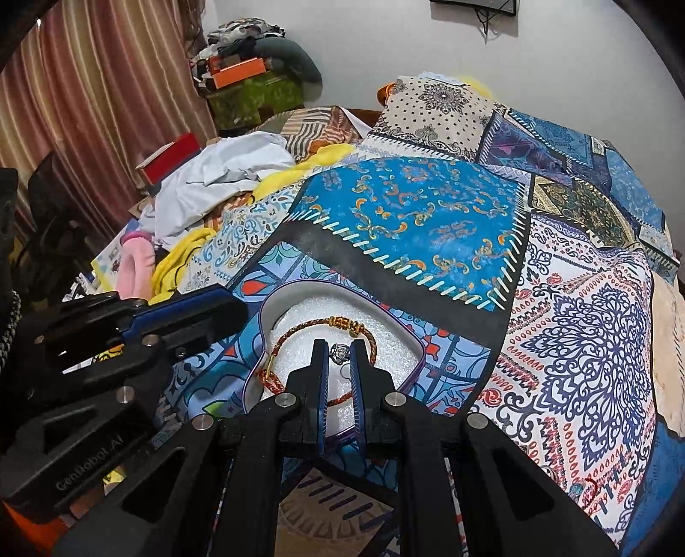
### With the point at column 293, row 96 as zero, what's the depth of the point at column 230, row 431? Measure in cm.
-126.8 centimeters.

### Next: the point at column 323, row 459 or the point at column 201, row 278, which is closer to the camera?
The point at column 323, row 459.

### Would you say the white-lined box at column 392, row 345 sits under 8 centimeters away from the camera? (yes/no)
No.

